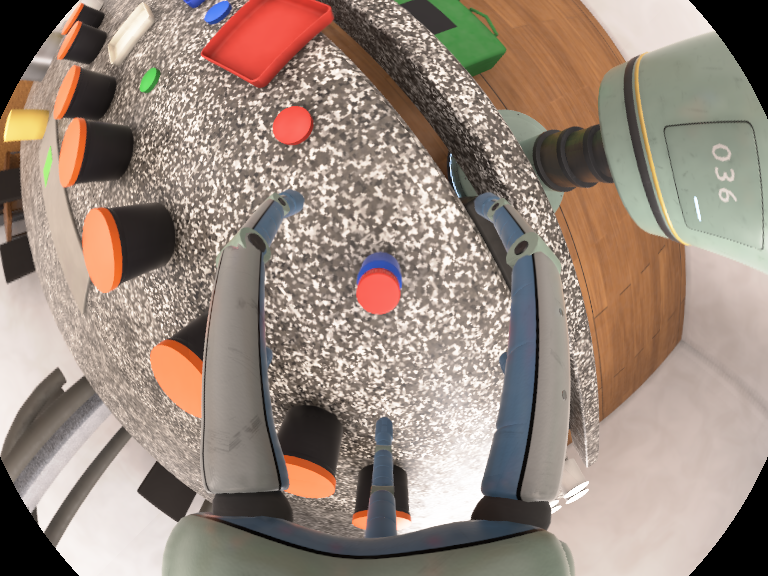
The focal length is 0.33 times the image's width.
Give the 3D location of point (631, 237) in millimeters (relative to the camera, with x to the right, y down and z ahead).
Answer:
(1493, -305, 981)

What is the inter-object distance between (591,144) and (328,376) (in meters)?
0.605

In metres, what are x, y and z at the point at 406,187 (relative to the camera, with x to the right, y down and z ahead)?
(0.023, -0.104, 0.247)

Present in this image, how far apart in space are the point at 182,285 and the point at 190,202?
12.1 cm

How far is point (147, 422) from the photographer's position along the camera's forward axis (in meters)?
0.423

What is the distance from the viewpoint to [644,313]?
1141 millimetres

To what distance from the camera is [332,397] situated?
1.104 feet

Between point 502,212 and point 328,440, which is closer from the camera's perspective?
point 502,212

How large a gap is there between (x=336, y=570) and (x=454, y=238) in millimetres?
274

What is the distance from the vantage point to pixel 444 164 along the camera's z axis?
36.65 inches

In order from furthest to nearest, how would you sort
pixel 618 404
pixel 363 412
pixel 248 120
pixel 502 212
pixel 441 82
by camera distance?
pixel 618 404 → pixel 363 412 → pixel 441 82 → pixel 248 120 → pixel 502 212

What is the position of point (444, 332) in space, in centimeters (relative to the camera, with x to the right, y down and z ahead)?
(7.4, 5.4, 29.9)

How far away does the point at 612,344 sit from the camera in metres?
1.215

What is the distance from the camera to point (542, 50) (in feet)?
2.250

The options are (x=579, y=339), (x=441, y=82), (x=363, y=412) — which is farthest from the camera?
(x=579, y=339)

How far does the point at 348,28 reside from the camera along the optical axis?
0.949 feet

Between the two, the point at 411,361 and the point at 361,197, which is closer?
the point at 361,197

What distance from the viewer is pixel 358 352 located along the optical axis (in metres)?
0.310

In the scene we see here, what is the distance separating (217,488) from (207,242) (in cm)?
32.6

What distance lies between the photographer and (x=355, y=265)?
274 millimetres

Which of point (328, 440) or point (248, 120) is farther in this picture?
point (328, 440)

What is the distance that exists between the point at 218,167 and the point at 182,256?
0.134 metres

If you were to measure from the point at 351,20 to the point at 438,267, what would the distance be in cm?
44.7
